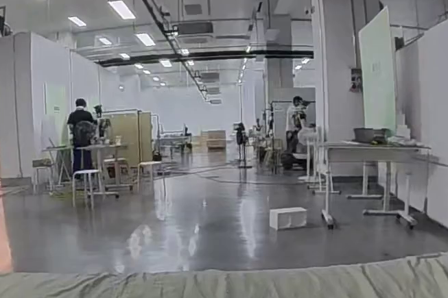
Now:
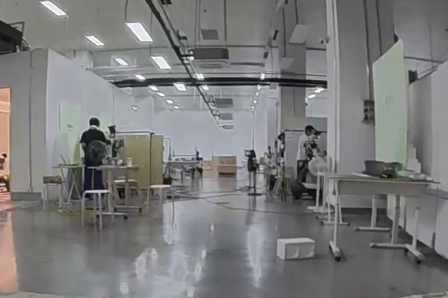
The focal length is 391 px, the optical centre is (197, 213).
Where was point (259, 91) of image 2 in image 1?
[246, 64]
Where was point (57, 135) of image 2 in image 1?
[44, 119]
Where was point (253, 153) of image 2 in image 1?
[242, 126]
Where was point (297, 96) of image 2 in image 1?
[284, 68]
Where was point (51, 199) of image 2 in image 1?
[41, 182]
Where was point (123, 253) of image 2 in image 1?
[116, 231]
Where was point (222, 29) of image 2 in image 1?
[205, 4]
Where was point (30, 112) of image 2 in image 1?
[16, 97]
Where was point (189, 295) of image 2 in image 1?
[184, 269]
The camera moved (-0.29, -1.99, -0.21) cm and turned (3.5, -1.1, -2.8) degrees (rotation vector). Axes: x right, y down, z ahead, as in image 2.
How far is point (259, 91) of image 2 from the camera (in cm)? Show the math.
Same point in image 1: (246, 64)
Lens distortion: too large to triangulate
Depth: about 721.8 cm
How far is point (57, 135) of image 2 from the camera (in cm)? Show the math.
Same point in image 1: (44, 119)
Lens distortion: too large to triangulate
Depth: about 704.6 cm
